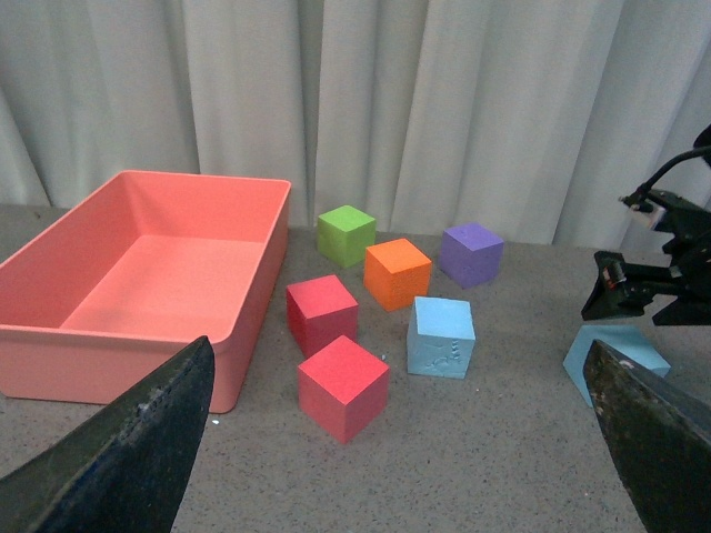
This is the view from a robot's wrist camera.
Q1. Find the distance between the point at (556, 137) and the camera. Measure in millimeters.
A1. 618 mm

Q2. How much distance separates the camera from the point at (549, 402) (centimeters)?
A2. 44.8 cm

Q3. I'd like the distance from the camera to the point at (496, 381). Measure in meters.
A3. 0.468 m

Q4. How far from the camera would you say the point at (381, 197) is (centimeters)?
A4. 71.3 cm

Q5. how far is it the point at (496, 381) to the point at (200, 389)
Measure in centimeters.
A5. 42.9 cm

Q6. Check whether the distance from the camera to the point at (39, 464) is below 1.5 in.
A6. Nope

